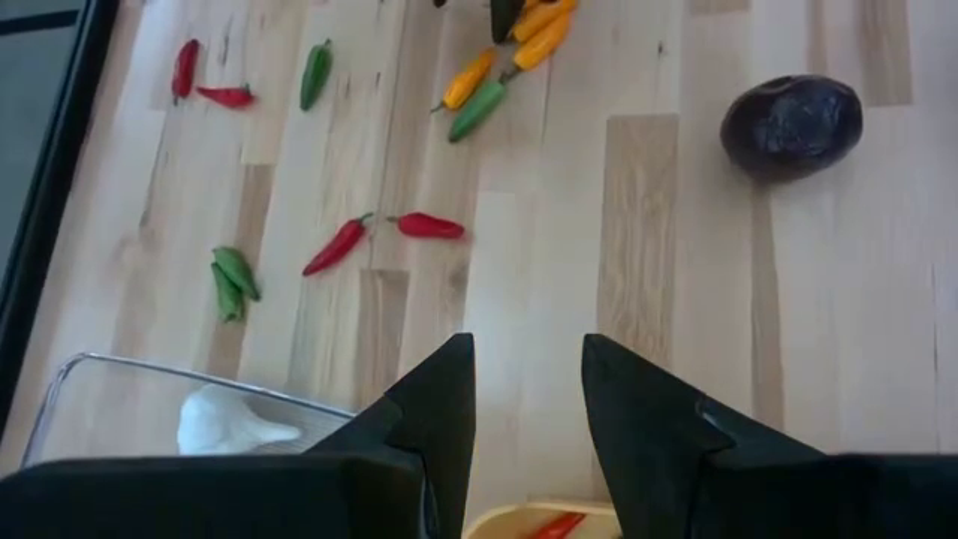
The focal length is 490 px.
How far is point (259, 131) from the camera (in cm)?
40.8
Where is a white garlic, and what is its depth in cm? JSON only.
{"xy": [220, 428], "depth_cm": 30.7}
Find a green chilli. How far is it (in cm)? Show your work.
Pixel: (484, 102)
Edge pixels: (450, 142), (499, 83)
Size in pixels = √((499 − 450)² + (142 − 83)²) = 77 px
Actual size ≈ 5.4 cm
Depth = focal length × actual size ÷ size in pixels = 490 × 5.4 ÷ 77 = 34.4 cm
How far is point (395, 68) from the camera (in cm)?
38.5
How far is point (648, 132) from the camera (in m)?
0.323
